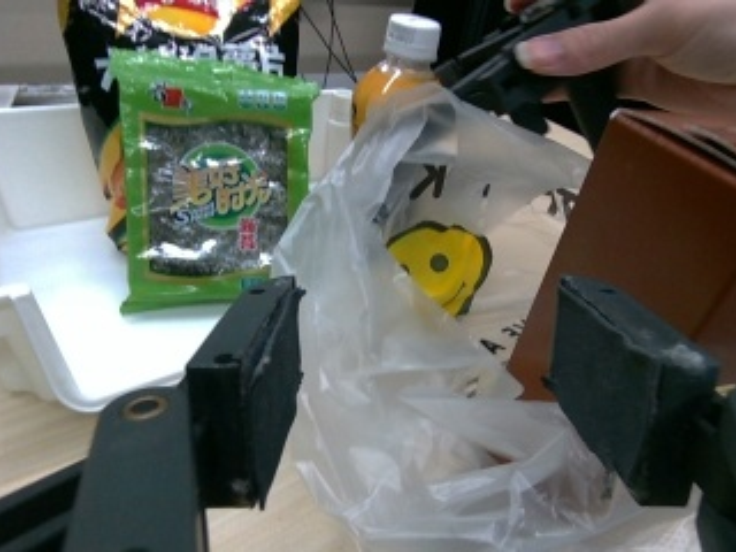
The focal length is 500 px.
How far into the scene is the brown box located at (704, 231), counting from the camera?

The distance between the lens and the brown box located at (704, 231) is 10.0 cm.

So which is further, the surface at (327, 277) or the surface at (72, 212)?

Between the surface at (327, 277) and the surface at (72, 212), the one lying at greater depth is the surface at (72, 212).

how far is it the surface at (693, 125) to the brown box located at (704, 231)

Measured point to point, the surface at (693, 125) and the brown box located at (704, 231) are 2.7 cm apart.

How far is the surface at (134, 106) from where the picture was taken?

The depth of the surface at (134, 106) is 27.4 cm.

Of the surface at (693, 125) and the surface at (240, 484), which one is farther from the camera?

Given the surface at (240, 484) and the surface at (693, 125), the farther one from the lens is the surface at (693, 125).

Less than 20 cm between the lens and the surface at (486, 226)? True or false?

False.

